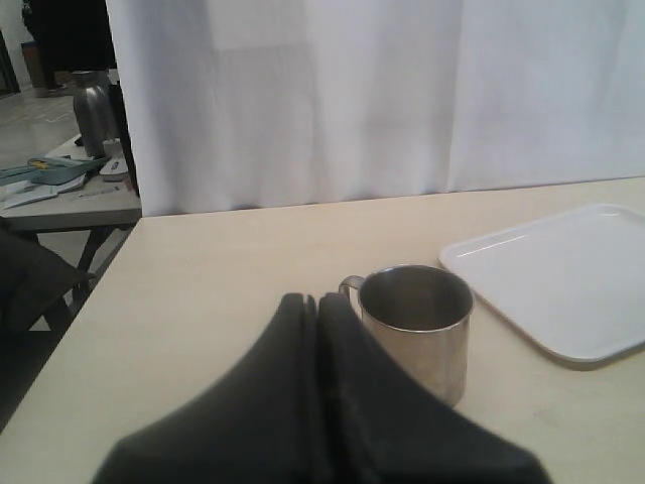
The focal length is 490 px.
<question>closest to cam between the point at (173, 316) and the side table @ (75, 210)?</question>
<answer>point at (173, 316)</answer>
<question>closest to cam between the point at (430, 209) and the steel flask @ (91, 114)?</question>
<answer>point at (430, 209)</answer>
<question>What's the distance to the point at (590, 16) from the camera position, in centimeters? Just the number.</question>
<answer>57.4</answer>
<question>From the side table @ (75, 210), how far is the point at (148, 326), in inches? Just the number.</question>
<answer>16.1</answer>
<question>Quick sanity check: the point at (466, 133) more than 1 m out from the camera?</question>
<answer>nope</answer>
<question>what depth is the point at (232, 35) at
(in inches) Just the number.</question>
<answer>22.6</answer>
